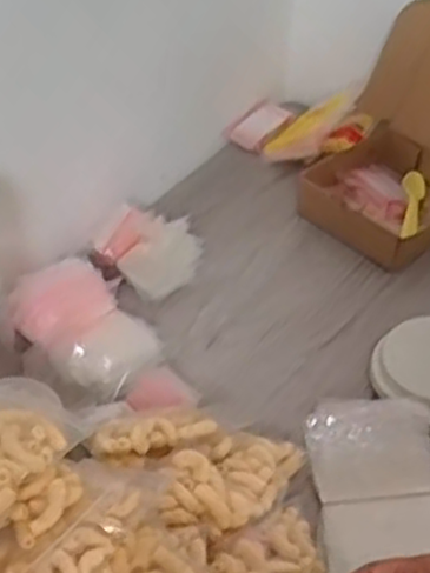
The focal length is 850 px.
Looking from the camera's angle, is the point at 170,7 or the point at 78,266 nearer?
the point at 78,266

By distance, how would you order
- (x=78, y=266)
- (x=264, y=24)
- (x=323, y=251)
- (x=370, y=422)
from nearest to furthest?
1. (x=370, y=422)
2. (x=78, y=266)
3. (x=323, y=251)
4. (x=264, y=24)

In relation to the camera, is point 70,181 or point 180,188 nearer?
point 70,181

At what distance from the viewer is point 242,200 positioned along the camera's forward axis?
3.604 feet

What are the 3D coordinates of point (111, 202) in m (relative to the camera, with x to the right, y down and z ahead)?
(-0.121, -0.095, 0.992)

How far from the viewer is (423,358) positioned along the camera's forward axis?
33.89 inches

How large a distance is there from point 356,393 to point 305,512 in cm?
15.0

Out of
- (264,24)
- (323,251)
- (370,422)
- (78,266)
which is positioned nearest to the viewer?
(370,422)

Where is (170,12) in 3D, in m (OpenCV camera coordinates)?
(-0.064, -0.370, 1.207)

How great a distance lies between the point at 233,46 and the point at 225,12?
0.05 m

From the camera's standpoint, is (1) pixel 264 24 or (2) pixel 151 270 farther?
(1) pixel 264 24

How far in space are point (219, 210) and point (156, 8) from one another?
0.32 m

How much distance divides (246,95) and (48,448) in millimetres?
766

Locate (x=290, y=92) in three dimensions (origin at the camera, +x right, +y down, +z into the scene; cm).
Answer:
(10.3, -27.0, 125.0)

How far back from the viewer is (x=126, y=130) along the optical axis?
40.43 inches

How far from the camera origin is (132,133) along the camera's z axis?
3.408 ft

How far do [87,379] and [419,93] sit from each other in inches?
22.42

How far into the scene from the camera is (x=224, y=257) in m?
1.02

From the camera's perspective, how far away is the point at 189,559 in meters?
0.66

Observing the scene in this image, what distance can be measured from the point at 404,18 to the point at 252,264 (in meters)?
0.34

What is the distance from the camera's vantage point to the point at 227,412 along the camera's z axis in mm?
847

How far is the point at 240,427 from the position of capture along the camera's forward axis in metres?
0.83

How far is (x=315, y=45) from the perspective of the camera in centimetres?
118.3
